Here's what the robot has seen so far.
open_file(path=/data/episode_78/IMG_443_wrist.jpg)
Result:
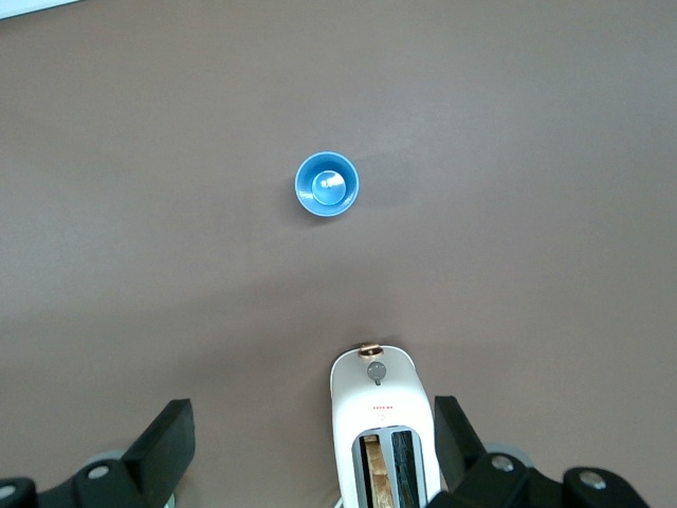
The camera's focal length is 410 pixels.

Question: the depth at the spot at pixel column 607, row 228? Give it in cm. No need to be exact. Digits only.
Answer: 63

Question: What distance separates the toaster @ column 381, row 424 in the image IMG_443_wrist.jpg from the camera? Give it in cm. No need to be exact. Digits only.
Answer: 50

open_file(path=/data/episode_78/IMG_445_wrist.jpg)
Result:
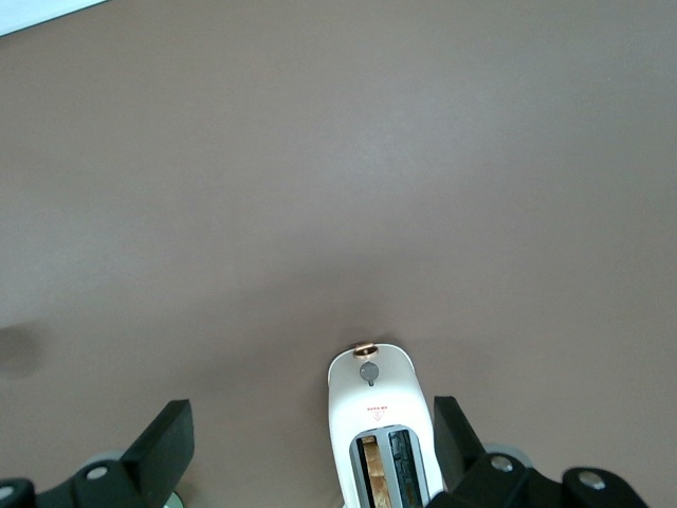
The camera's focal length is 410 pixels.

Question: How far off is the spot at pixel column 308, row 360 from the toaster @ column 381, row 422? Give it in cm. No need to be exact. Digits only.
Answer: 19

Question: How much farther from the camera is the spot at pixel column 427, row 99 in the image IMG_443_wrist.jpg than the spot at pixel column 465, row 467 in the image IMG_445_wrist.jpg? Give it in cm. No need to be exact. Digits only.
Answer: 50

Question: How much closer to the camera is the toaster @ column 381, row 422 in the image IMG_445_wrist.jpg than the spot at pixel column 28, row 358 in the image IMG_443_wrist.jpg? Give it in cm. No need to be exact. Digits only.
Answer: 17

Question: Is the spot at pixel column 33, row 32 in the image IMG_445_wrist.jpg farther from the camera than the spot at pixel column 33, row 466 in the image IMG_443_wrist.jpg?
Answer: no

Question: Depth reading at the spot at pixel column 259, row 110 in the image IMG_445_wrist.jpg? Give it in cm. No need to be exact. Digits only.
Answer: 61

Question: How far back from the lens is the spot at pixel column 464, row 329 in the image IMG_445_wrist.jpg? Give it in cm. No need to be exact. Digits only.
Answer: 65

